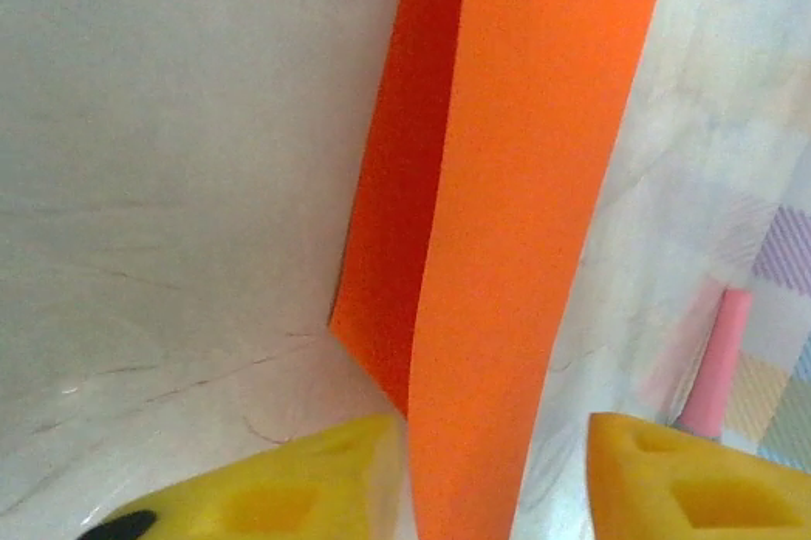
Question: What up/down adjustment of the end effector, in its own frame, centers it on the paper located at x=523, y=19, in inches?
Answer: 2.1 inches up.

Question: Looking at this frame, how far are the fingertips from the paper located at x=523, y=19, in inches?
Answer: 3.4 inches.

